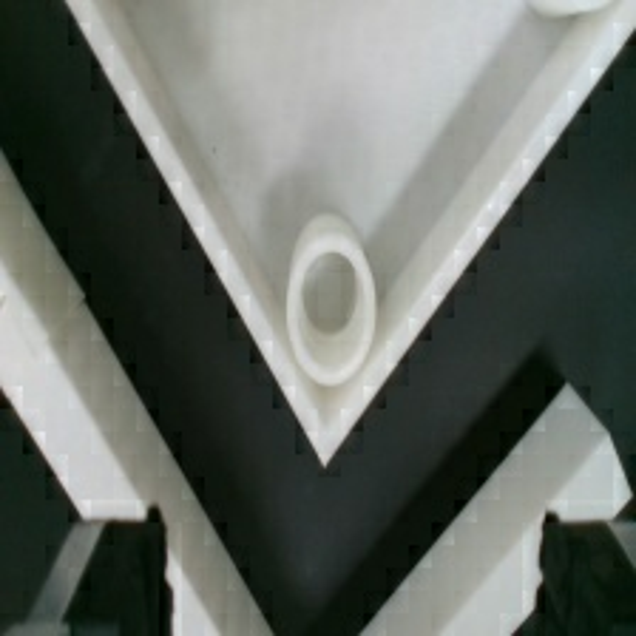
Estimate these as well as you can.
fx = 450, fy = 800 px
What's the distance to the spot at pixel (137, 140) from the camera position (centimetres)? 17.6 cm.
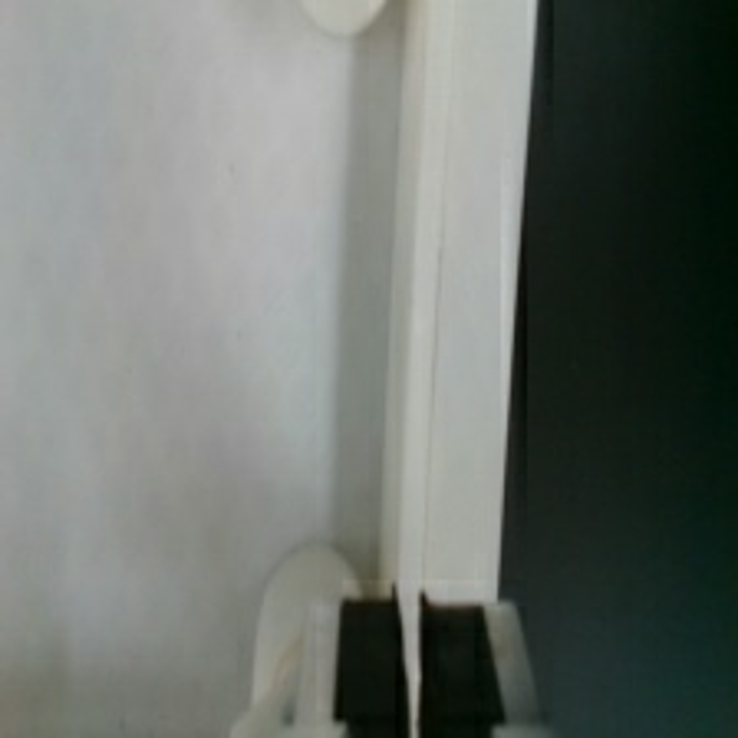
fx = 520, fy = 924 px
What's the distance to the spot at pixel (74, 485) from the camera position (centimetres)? 13.9 cm.
